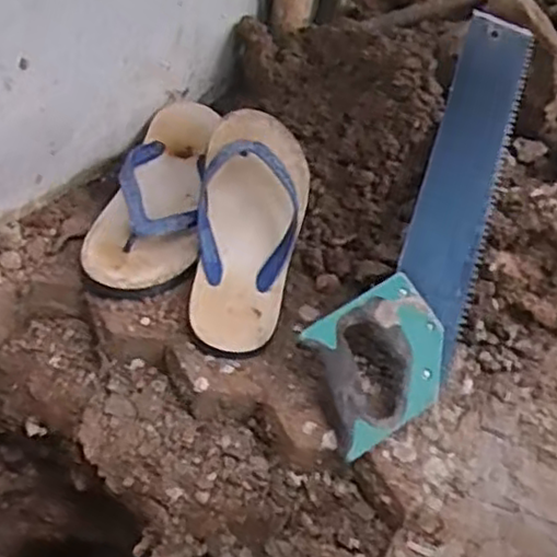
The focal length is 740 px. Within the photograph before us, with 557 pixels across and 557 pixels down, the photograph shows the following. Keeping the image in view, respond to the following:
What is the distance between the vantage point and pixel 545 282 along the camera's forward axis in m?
0.744

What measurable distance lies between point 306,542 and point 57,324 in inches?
12.14

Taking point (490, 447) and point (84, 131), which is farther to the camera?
point (84, 131)

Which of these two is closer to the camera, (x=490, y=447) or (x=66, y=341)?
(x=490, y=447)

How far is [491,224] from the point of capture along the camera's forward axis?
2.349 ft

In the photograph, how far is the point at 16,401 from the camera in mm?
693

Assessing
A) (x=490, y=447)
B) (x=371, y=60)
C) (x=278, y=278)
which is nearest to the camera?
(x=490, y=447)

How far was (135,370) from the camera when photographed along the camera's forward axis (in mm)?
689

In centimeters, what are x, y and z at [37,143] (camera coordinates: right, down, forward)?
(-23.2, -13.0, 69.6)

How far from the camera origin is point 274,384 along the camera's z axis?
2.117 ft

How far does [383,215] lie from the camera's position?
74.0cm

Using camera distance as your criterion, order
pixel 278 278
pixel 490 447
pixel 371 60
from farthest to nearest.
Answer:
pixel 371 60, pixel 278 278, pixel 490 447

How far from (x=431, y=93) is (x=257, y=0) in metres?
0.259

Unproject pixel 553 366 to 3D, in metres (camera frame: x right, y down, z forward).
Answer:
(0.259, 0.082, 0.707)

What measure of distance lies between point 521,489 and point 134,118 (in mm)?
533

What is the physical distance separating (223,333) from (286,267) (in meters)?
0.095

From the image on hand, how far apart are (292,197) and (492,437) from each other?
0.282 m

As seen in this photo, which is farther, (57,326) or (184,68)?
(184,68)

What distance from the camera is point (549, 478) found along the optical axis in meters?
0.618

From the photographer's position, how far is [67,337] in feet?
2.323

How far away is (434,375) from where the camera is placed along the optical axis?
631 millimetres

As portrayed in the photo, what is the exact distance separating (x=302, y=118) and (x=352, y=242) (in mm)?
162

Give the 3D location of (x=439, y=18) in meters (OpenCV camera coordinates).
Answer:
(0.205, -0.333, 0.934)
